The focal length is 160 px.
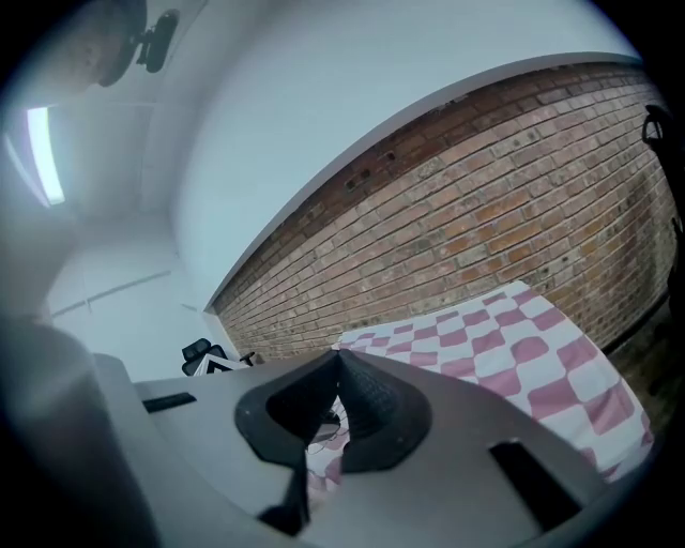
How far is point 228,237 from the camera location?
906mm

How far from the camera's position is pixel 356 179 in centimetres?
60.2

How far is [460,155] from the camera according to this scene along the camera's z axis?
412 millimetres

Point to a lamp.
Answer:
(42, 149)

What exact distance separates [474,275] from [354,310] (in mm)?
538

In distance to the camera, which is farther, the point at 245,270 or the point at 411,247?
the point at 245,270

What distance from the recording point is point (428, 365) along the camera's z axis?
0.366 m

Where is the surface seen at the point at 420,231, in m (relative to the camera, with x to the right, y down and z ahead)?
(0.280, -0.149, 0.554)

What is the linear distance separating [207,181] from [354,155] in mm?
1170

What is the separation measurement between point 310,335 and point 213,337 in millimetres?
1780

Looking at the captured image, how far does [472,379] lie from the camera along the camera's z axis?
0.828 feet

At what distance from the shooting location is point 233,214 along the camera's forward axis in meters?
0.821

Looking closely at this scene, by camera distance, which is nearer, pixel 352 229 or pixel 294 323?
pixel 352 229

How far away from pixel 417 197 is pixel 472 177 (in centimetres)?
20.8

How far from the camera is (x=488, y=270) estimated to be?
0.471 m

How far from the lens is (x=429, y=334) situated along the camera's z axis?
488 mm

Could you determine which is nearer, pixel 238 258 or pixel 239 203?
pixel 239 203

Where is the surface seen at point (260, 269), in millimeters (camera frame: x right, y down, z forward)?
(-571, -20, 1041)
